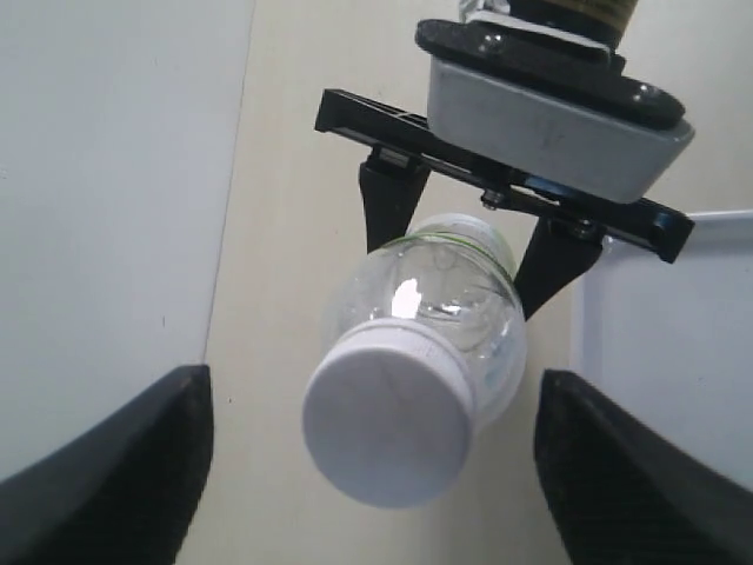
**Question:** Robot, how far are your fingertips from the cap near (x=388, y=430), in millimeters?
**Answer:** 4

